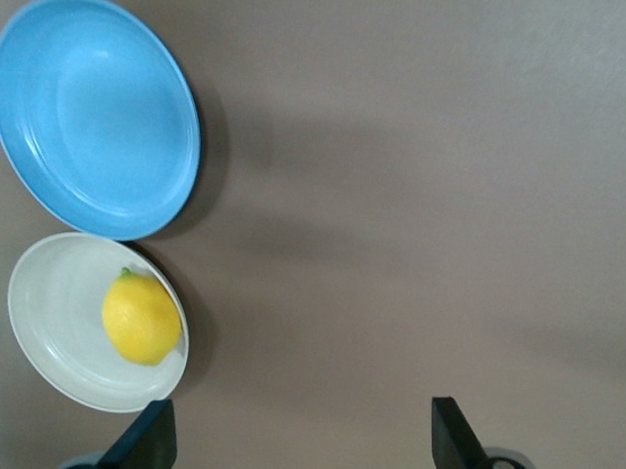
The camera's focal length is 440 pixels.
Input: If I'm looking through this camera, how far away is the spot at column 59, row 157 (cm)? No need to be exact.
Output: about 41 centimeters
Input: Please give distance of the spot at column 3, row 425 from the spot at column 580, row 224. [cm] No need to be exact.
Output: about 70 centimeters
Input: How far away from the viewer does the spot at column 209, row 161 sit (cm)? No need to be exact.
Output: about 38 centimeters
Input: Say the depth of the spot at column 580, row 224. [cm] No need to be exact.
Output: about 31 centimeters
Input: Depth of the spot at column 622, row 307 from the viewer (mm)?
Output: about 319 millimeters
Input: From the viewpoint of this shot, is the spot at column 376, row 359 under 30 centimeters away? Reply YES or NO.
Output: NO
